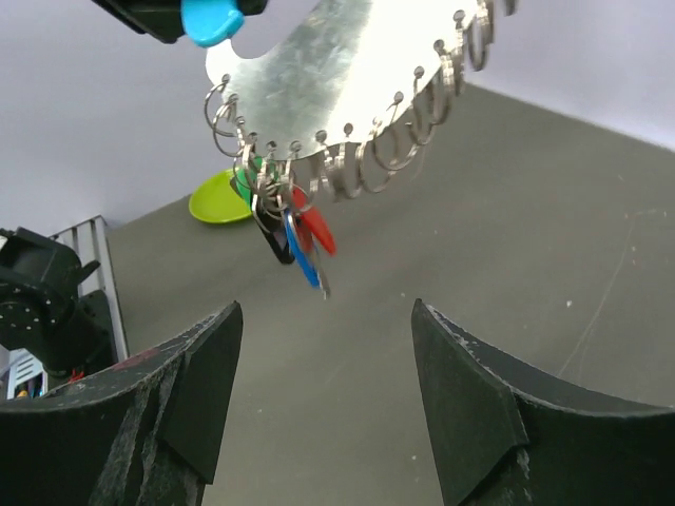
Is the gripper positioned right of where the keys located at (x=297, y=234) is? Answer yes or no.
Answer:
yes
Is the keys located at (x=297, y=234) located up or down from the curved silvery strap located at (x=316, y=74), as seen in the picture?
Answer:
down
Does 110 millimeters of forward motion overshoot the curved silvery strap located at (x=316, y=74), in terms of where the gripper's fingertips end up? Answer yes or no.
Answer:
yes
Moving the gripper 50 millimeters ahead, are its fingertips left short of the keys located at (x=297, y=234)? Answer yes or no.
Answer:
no
